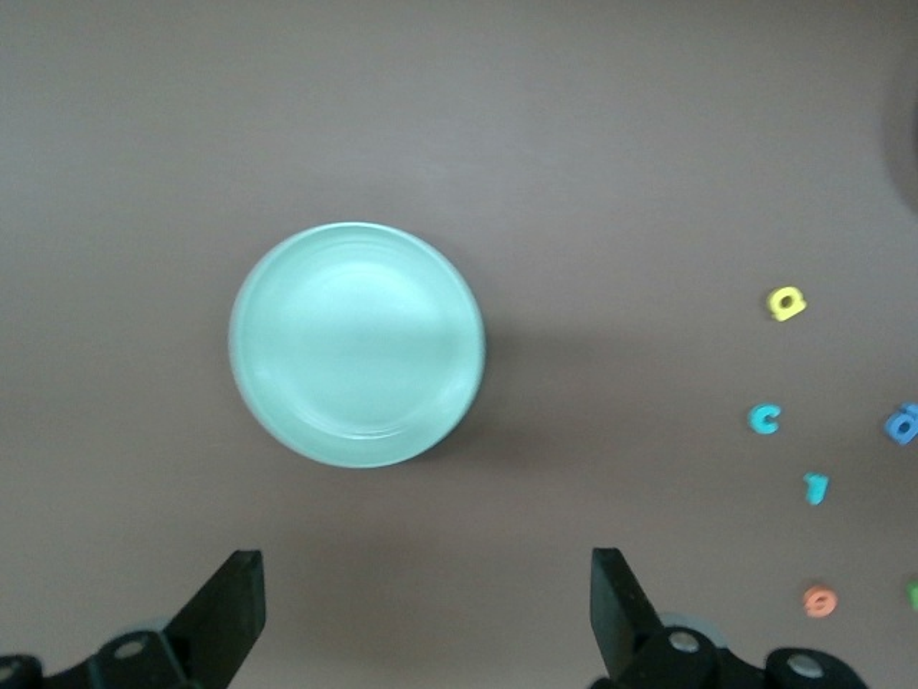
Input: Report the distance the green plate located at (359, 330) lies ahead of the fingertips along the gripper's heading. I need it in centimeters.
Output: 30.0
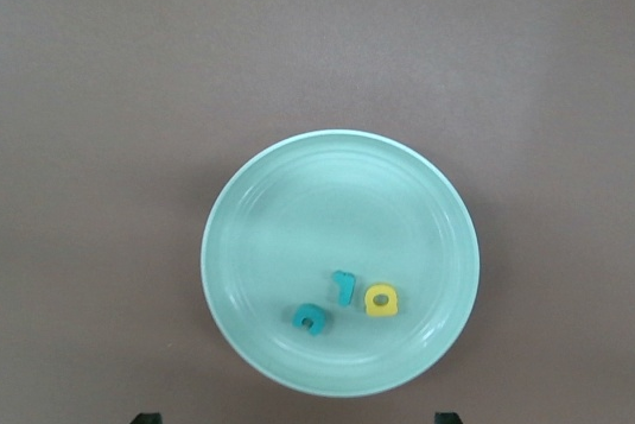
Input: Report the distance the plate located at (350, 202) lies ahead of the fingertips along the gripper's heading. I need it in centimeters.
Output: 17.6
